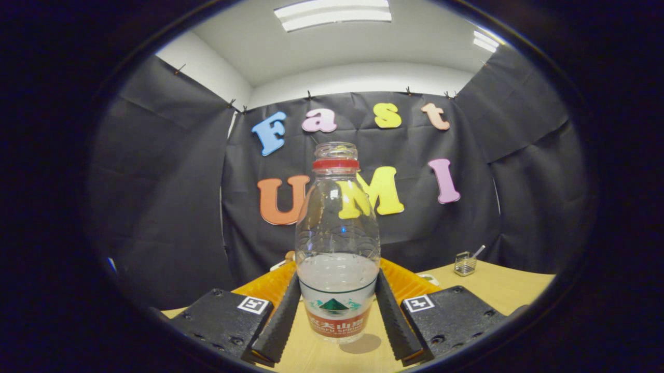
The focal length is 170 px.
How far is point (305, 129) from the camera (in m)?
1.04
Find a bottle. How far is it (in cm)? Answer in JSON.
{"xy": [337, 241], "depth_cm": 9.7}
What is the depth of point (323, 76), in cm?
120.8
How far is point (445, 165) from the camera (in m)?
0.89
